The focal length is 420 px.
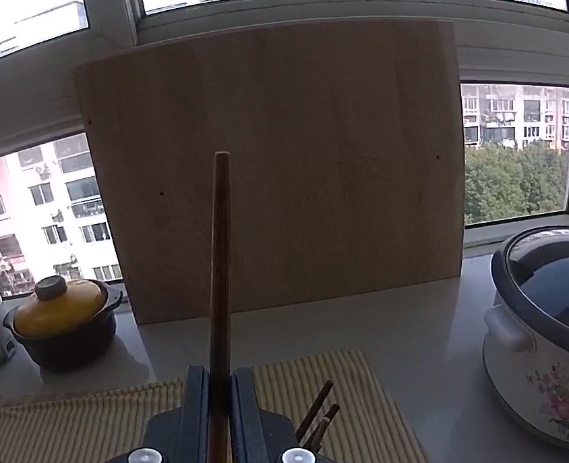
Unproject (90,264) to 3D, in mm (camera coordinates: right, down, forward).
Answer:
(-349, 56, 690)

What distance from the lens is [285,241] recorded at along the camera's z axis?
609 mm

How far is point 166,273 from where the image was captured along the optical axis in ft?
1.972

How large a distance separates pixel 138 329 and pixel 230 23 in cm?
49.4

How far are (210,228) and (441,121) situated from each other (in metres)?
0.381

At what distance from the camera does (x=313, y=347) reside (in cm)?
54.4

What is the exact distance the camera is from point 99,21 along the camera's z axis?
1.617 feet

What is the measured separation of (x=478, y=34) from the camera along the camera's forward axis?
0.569m

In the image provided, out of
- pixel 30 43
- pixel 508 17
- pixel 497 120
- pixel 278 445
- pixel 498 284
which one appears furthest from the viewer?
pixel 497 120

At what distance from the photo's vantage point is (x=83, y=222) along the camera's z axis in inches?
26.02

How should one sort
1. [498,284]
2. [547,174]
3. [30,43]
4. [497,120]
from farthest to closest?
[547,174] > [497,120] > [30,43] > [498,284]

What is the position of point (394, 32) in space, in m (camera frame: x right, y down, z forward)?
(0.165, -0.281, 0.528)

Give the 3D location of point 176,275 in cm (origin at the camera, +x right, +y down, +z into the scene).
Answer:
(-16.2, 6.5, 60.4)

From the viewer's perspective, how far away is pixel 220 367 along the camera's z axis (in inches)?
4.55

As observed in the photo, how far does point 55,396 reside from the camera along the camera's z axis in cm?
46.6

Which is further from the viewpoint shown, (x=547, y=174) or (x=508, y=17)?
(x=547, y=174)

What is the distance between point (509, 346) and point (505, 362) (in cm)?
5.0

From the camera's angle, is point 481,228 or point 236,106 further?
point 481,228

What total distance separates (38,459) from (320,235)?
488 millimetres

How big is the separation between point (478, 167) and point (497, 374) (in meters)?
0.464

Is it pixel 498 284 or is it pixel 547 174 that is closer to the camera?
pixel 498 284

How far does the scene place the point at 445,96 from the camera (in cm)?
56.8

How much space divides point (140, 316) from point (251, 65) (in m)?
0.415
